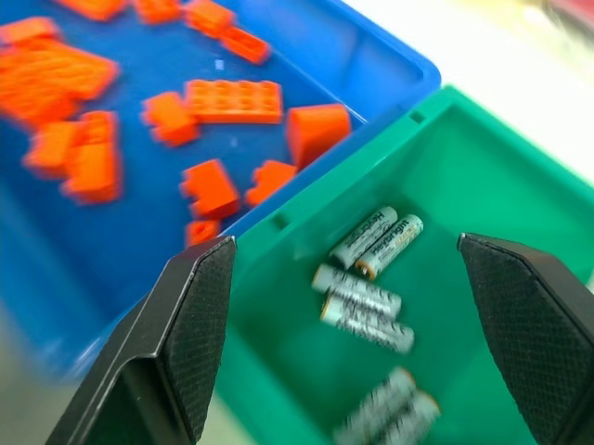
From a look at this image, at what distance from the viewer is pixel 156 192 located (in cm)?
20.9

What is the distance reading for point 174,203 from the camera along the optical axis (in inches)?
8.17

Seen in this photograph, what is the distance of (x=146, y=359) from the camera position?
0.055 metres

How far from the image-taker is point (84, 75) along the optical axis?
239mm

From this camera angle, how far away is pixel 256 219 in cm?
14.7

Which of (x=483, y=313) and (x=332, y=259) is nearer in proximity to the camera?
(x=483, y=313)

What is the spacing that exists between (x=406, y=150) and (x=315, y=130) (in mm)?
64

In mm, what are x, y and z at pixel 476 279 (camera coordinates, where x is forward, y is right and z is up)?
(93, 47, -15)

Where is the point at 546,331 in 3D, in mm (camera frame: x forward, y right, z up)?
(65, 46, -20)

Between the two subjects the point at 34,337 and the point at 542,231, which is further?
the point at 542,231

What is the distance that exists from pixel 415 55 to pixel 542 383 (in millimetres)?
194

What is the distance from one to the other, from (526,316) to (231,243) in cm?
6.8

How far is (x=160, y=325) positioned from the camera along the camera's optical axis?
60 mm

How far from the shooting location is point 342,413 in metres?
0.172

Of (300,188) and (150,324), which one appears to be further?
(300,188)

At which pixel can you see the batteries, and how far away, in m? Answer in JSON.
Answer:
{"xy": [367, 298], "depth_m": 0.192}

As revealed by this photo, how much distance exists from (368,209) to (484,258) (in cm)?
12.7

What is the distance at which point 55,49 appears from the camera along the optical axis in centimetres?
24.7
